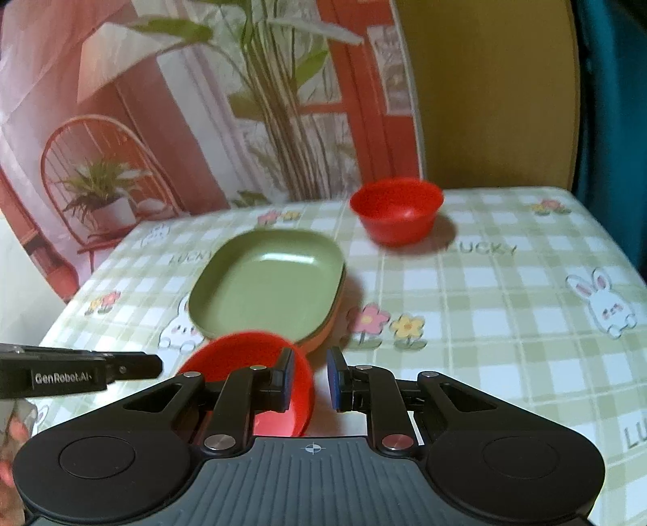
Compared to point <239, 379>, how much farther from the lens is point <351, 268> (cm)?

26.3

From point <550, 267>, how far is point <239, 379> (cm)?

34.7

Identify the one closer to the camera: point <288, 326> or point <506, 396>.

point <506, 396>

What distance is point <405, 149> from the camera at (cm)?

44.6

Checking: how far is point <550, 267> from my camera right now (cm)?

26.4

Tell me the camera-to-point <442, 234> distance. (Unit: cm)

35.8

